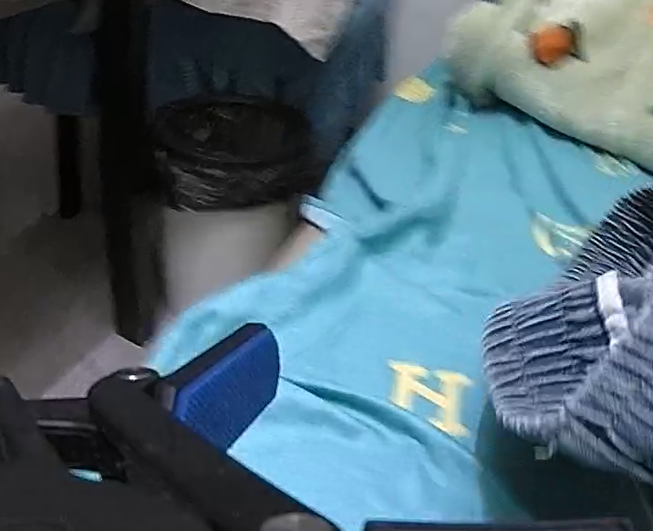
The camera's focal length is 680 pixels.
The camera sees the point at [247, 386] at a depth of 13.0cm.
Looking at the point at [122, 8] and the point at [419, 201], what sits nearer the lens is the point at [419, 201].
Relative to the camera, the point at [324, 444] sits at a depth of 29.7cm.
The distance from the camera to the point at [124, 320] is 88.1cm.
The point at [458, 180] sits 52.3cm from the camera.
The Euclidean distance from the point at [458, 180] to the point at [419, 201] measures 8.7cm.
